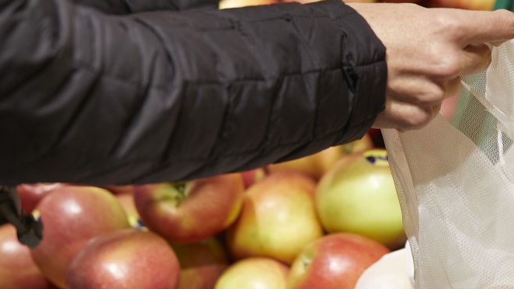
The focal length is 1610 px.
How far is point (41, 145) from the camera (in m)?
0.82
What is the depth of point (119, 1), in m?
1.02
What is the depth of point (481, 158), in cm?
99.9
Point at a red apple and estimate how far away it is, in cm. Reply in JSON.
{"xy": [124, 278], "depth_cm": 114.8}
